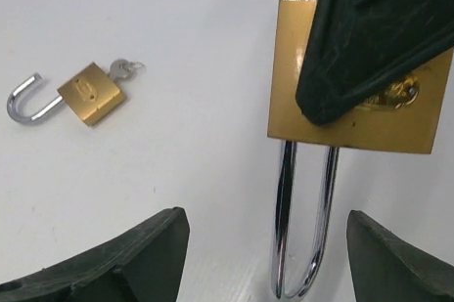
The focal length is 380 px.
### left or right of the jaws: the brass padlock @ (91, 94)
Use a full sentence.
The lateral correction needed for the brass padlock @ (91, 94) is to the left.

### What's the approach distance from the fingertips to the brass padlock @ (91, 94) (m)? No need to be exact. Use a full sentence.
Measured along the approach axis, the fingertips are short of the brass padlock @ (91, 94) by 0.16 m.

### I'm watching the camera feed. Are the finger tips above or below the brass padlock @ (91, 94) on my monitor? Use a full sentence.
In the photo, the finger tips are below the brass padlock @ (91, 94).

